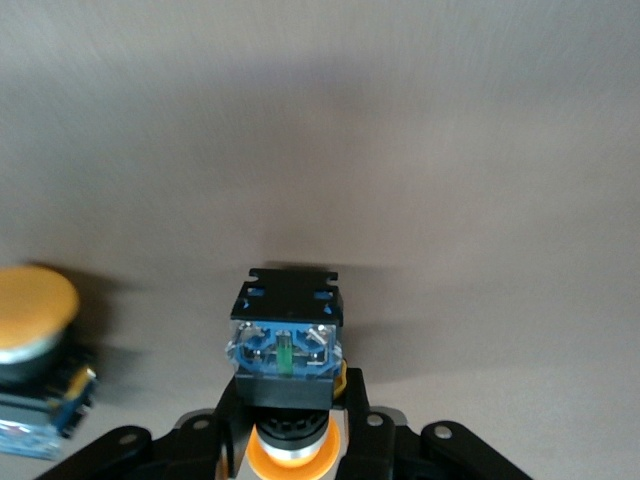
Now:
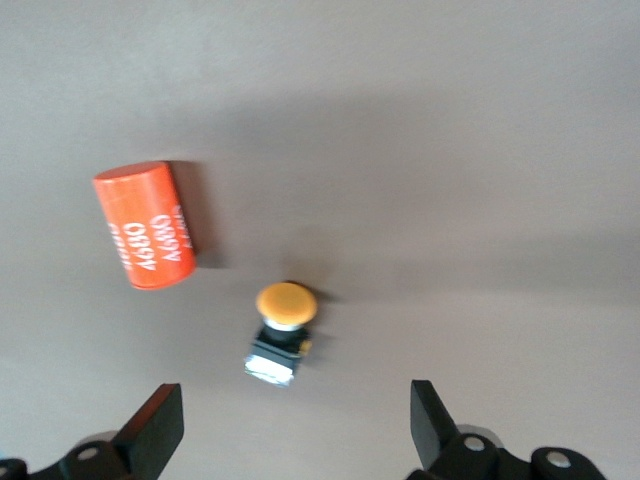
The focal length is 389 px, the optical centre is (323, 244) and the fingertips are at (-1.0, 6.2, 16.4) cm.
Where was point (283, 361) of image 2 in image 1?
[29, 416]
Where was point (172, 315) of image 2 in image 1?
out of view
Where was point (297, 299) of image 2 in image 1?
[23, 296]
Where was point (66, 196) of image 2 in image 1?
out of view
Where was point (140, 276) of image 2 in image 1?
out of view
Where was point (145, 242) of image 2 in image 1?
out of view
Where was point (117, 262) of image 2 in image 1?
out of view
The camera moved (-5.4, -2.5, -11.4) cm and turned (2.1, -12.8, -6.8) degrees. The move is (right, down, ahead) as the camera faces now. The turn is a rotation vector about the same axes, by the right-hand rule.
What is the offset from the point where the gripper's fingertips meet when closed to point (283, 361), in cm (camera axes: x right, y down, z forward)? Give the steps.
In image 1: (29, 416)
Lens distortion: small
Corrected for the turn = (29, 416) rotated by (-2.1, 12.8, 6.8) degrees = (128, 382)
Disparity in x = 128 - 283 = -155 px
Pixels from centre = 128 - 323 = -195 px
Depth = (focal length · move right - pixels from centre · move ahead) / disparity = (389 · (-5.4) - (-195) · (-11.4)) / (-155) = (-2100.6 - 2223) / (-155) = -4323.6 / (-155) = 27.9 cm
Right of the camera = (x - centre x) · depth / focal length = (283 - 323) · 27.9 / 389 = -2.9 cm
Down from the camera = (y - centre y) · depth / focal length = (361 - 244) · 27.9 / 389 = 8.4 cm
Offset = (right, down, depth) - fingertips = (-2.9, 8.4, 27.9) - (-1.0, 6.2, 16.4) = (-1.9, 2.2, 11.5) cm
Between the fingers? no
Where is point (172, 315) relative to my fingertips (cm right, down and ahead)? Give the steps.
In image 1: out of view, so can't triangulate
Estimated depth ≈ 33.5 cm
Right of the camera = (x - centre x) · depth / focal length = (172 - 323) · 33.5 / 389 = -13.0 cm
Down from the camera = (y - centre y) · depth / focal length = (315 - 244) · 33.5 / 389 = 6.1 cm
Offset = (right, down, depth) - fingertips = (-13.0, 6.1, 33.5) - (-1.0, 6.2, 16.4) = (-12.0, -0.1, 17.1) cm
Between the fingers? no
